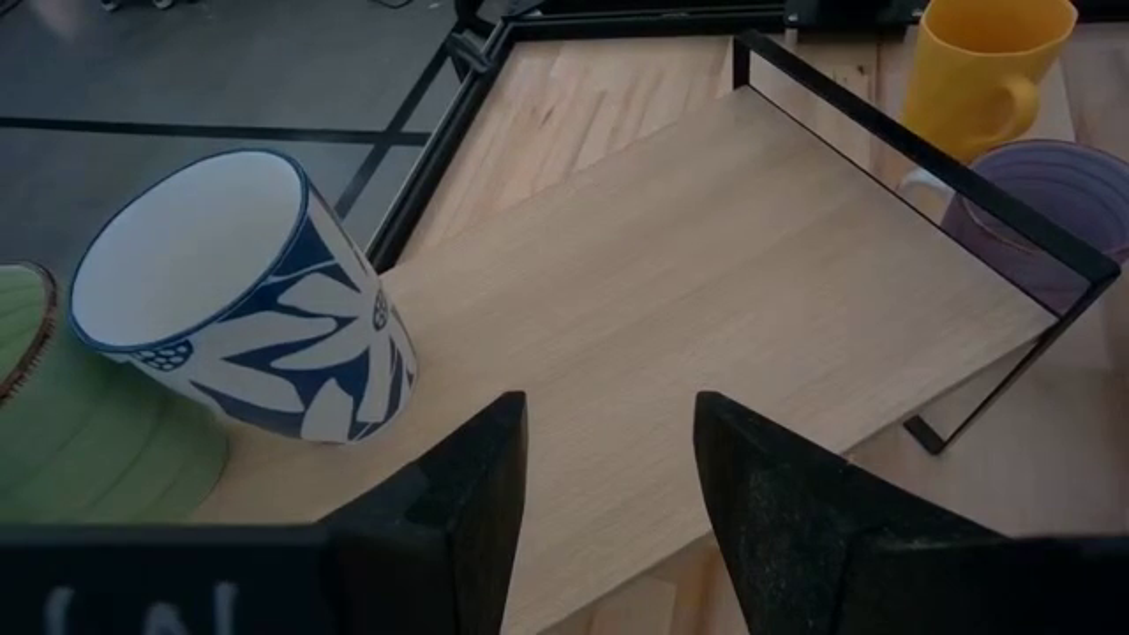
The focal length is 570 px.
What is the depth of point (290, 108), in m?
2.372
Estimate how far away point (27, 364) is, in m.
0.175
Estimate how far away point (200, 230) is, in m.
0.188
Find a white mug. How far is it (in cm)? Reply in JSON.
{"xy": [230, 298], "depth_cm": 16.5}
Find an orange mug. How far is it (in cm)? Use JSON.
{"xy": [946, 112], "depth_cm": 41.6}
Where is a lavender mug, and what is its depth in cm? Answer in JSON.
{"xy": [1061, 175], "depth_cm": 32.2}
